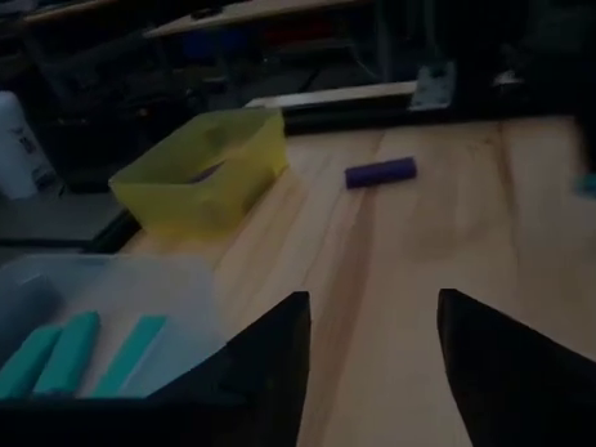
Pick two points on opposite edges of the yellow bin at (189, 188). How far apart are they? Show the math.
Real size ≈ 19.9 cm
Edge pixels: (142, 225), (282, 123)
Apparent size = √((282 - 142)² + (225 - 123)²) = 173 px
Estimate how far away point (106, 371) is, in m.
0.291
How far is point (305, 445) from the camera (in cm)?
23.7
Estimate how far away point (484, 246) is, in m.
0.341
